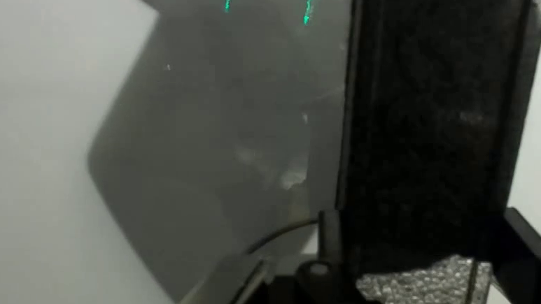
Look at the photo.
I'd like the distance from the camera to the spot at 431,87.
14.4 cm
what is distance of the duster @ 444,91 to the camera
14.3 cm
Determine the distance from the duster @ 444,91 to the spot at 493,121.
1.7 cm
